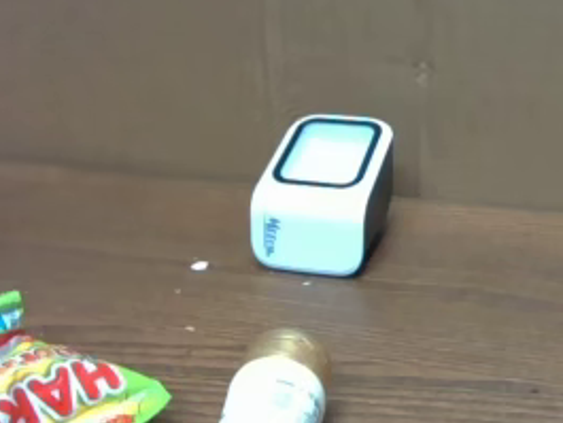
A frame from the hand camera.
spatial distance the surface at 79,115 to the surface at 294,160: 31.5 cm
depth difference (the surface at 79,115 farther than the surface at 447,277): 26.8 cm
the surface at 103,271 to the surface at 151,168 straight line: 21.5 cm
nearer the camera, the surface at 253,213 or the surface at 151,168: the surface at 253,213
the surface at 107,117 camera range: 76.0 cm
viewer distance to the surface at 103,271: 56.6 cm
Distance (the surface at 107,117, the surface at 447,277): 41.6 cm
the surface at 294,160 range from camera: 54.8 cm
